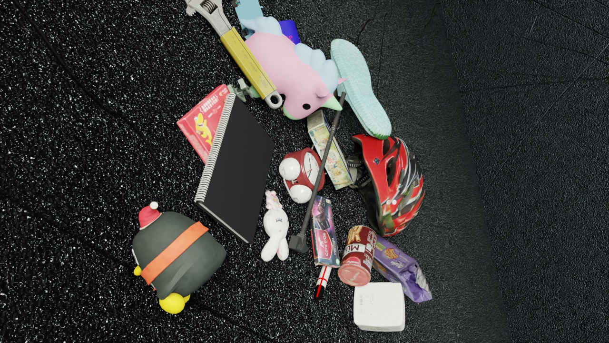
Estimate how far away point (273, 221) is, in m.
0.754
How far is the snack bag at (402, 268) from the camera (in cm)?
101.5
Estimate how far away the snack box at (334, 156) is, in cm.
95.4
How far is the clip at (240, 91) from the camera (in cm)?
77.3
